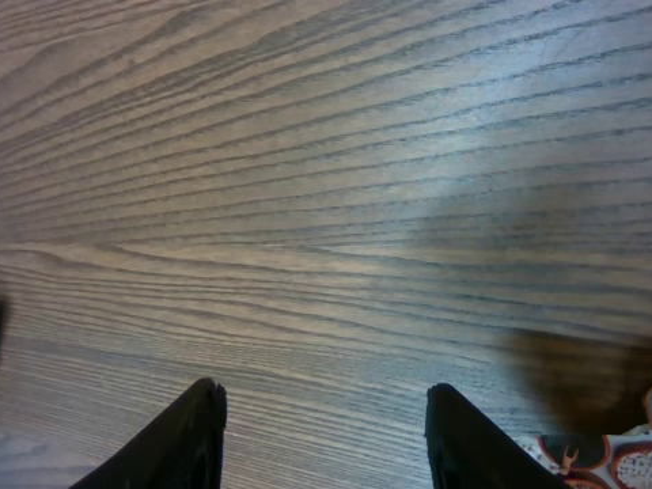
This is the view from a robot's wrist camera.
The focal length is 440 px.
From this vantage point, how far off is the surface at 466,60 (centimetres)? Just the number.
17.2

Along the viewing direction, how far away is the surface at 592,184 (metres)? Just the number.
0.164

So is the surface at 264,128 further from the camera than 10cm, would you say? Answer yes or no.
yes

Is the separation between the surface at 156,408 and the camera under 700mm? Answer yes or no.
yes

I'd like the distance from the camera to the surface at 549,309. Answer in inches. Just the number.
7.1

